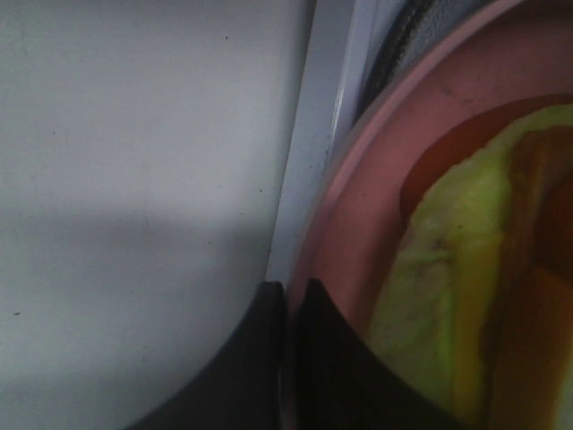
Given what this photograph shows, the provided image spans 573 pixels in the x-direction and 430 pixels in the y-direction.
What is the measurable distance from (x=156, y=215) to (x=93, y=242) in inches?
0.91

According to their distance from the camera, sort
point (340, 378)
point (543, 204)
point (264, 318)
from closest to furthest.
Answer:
point (340, 378) < point (264, 318) < point (543, 204)

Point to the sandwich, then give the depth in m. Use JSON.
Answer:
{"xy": [466, 270], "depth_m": 0.121}

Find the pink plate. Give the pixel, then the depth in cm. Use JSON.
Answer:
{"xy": [376, 179], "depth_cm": 12.7}

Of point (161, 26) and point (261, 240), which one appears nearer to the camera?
point (161, 26)

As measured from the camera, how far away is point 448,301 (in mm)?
120

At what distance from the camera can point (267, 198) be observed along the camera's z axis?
0.186 metres

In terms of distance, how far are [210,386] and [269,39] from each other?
5.61 inches

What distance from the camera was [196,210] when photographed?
0.570ft

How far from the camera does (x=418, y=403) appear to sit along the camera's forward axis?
0.065 m

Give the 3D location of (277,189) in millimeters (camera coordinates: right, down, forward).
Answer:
(-4, -3, 188)

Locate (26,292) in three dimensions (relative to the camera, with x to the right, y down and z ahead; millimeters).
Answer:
(-87, 32, 152)

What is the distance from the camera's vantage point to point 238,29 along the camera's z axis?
0.173 m

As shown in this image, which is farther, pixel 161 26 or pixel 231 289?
pixel 231 289

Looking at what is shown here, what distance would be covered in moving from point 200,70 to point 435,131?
8.9 cm

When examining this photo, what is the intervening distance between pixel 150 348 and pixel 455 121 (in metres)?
0.135

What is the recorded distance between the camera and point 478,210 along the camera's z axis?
0.399 feet

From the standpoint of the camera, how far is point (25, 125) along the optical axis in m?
0.146

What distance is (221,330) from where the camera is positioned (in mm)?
184
